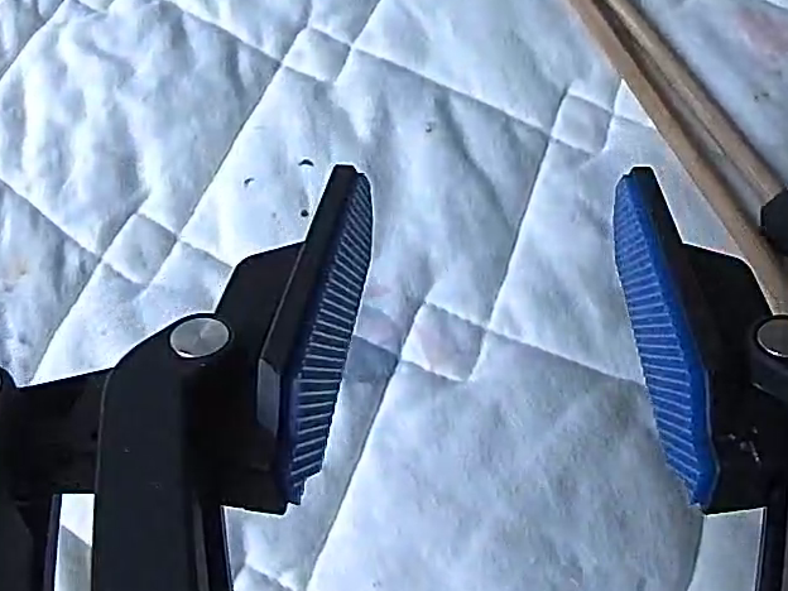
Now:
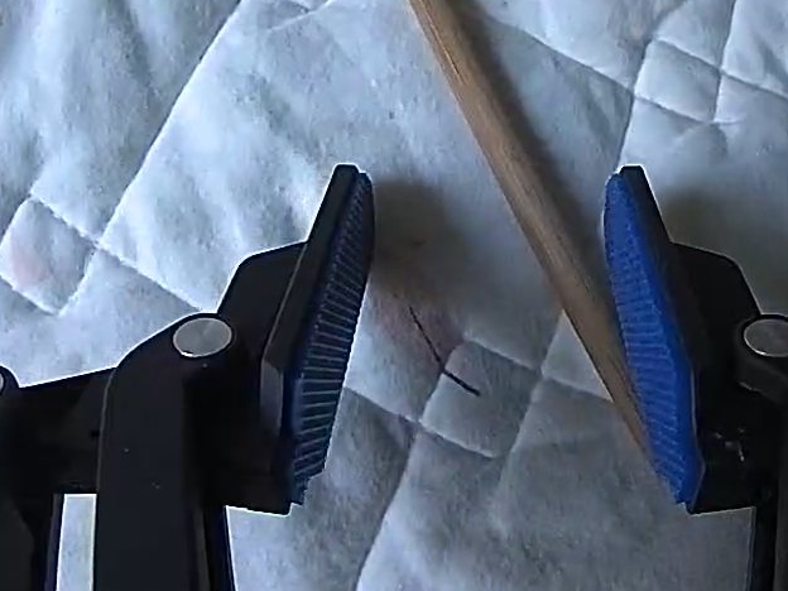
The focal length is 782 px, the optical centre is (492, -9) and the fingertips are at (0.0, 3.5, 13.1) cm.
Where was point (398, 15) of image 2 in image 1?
[659, 155]
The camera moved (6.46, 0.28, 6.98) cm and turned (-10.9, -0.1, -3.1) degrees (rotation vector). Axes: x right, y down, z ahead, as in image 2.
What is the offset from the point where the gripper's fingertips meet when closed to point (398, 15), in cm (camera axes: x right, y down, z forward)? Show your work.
In image 1: (659, 155)
Lens distortion: small
With the camera's turn undone = (659, 155) rotated by (10.9, 0.1, 3.1) degrees = (652, 13)
Disparity in x = 652 − 398 = 254 px
Pixels from centre = 652 − 492 = 160 px
Depth = (focal length × move right − pixels from centre × move ahead) ÷ disparity = (782 × 6.46 − 160 × 6.98) ÷ 254 = (5051.72 − 1116.8) ÷ 254 = 3934.92 ÷ 254 = 15.5 cm
Right of the camera = (x − centre x) × depth ÷ focal length = (398 − 492) × 15.5 ÷ 782 = -1.9 cm
Down from the camera = (y − centre y) × depth ÷ focal length = (15 − (-9)) × 15.5 ÷ 782 = 0.5 cm
From the fingertips = (right, down, depth) − fingertips = (-1.9, 0.5, 15.5) − (0.0, 3.5, 13.1) = (-1.9, -3.0, 2.4) cm
Is that point where the fingertips would close? no
